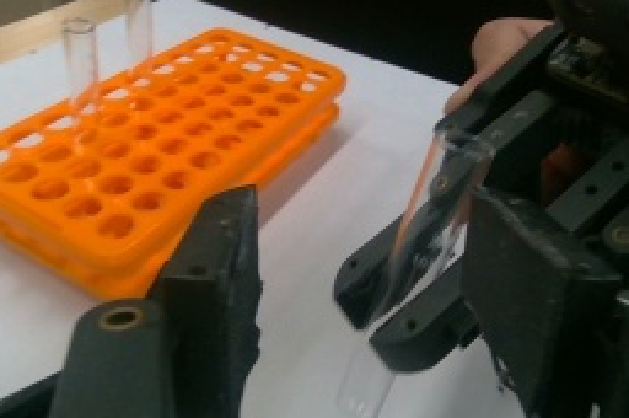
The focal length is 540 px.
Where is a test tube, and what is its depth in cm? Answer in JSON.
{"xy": [460, 156], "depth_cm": 12.5}
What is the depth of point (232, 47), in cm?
40.9
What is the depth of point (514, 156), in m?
0.163
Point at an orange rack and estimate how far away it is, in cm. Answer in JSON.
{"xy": [87, 188], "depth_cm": 27.0}
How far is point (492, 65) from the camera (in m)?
0.196
